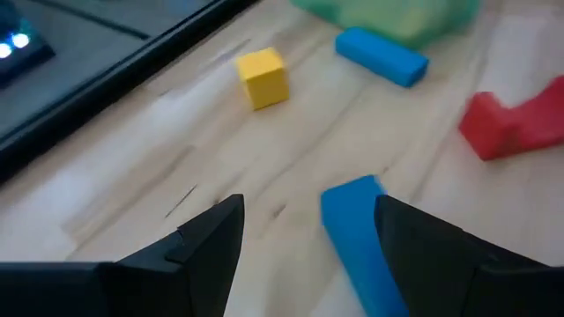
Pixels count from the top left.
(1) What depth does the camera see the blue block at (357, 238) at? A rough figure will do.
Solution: Roughly 13cm.
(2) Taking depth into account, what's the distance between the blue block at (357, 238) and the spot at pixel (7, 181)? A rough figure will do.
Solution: They're about 24cm apart.
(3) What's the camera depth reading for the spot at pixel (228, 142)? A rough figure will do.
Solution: It's roughly 20cm from the lens.
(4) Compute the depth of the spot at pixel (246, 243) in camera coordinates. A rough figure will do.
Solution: The spot at pixel (246, 243) sits about 16cm away.
